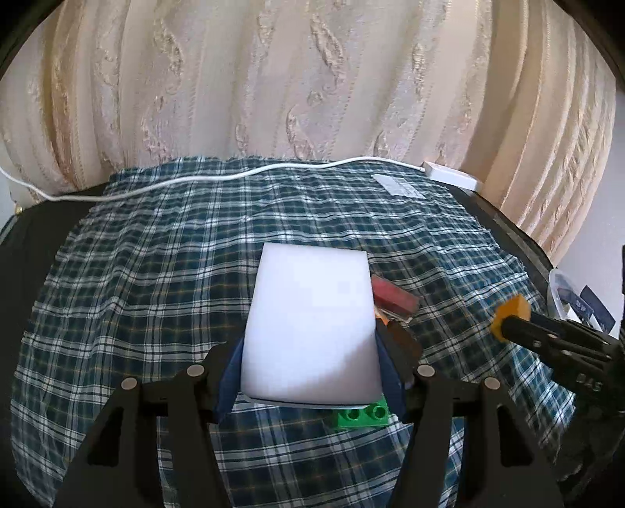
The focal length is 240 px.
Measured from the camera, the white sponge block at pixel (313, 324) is 4.1 inches away.
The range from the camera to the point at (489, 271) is 9.9 inches.
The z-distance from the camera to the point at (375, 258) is 9.4 inches.
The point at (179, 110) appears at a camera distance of 11.0 inches.
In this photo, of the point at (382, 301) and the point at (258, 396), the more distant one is the point at (382, 301).
